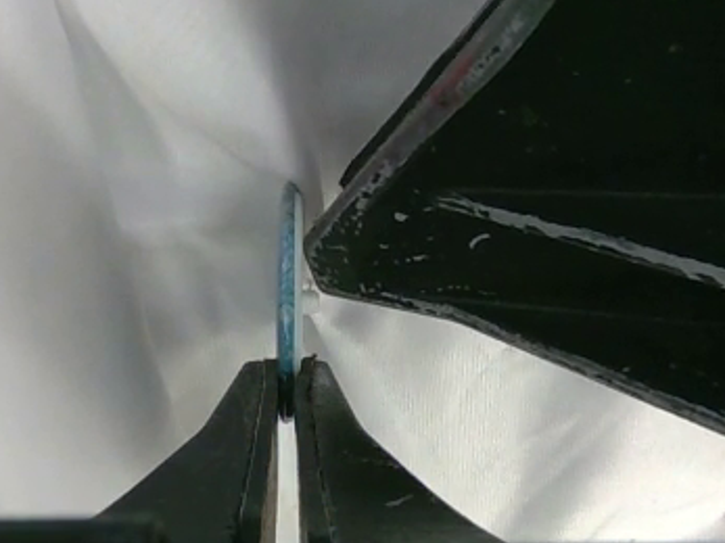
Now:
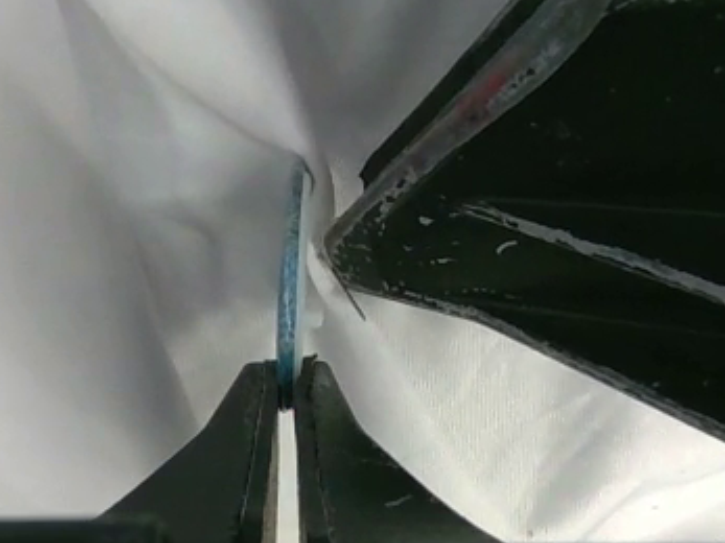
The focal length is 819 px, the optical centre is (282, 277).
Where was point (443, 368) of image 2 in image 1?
[430, 391]
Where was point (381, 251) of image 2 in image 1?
moved
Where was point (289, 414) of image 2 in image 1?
moved
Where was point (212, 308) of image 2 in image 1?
[205, 330]
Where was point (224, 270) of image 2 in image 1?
[218, 294]
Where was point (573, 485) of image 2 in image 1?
[553, 508]
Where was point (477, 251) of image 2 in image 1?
moved
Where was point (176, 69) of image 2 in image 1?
[177, 101]
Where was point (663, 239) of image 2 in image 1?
moved
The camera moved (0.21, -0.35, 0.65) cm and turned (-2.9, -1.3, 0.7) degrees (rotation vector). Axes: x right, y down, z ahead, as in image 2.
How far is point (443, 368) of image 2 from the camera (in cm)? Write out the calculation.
In image 1: (430, 391)
Lens distortion: small
Without the rotation = (430, 391) rotated by (2.9, 1.3, -0.7) degrees = (450, 347)
Disparity in y = 347 - 368 = -21 px
Pixels from centre = 347 - 277 = 70 px
Depth = (focal length * move down - pixels from centre * move ahead) / disparity = (819 * (-0.35) - 70 * 0.65) / (-21) = (-286.65 - 45.5) / (-21) = -332.15 / (-21) = 15.8 cm
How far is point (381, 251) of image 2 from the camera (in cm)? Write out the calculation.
In image 1: it moved, so can't triangulate
Depth ≈ 13.1 cm
